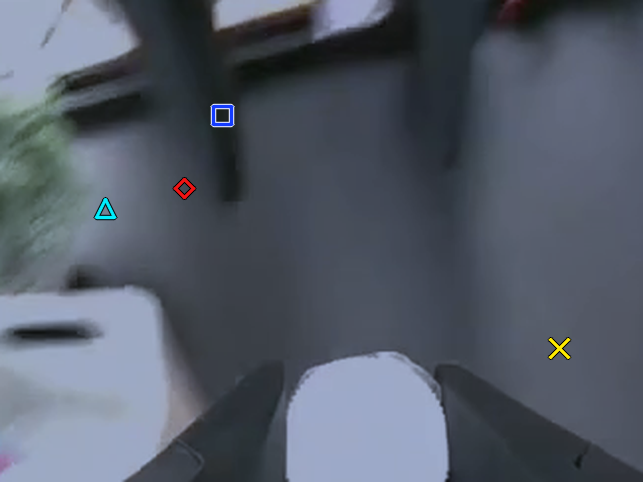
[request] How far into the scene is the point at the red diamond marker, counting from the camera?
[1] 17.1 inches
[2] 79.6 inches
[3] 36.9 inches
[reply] [1] 17.1 inches
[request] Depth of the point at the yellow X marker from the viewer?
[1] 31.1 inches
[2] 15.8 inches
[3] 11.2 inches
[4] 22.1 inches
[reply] [3] 11.2 inches
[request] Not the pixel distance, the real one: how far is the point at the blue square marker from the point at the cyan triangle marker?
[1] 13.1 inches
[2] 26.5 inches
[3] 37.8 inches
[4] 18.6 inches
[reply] [1] 13.1 inches
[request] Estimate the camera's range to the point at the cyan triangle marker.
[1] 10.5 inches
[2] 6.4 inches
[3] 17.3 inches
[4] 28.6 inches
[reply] [3] 17.3 inches
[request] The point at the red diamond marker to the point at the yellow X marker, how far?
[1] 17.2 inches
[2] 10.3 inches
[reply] [2] 10.3 inches
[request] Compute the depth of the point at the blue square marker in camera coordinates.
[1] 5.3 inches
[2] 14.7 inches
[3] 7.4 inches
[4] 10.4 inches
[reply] [1] 5.3 inches
